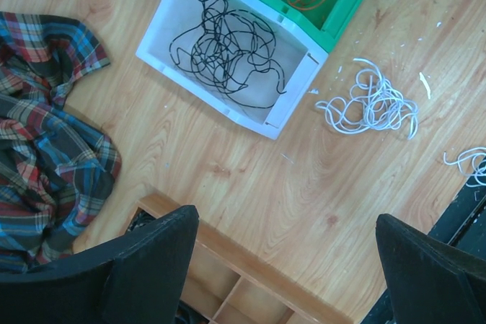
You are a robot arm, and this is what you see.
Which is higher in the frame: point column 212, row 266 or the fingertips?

the fingertips

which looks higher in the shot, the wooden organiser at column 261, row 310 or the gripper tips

the gripper tips

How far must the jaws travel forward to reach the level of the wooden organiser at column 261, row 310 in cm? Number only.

6.1

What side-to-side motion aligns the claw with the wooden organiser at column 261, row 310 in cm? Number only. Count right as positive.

-3.8

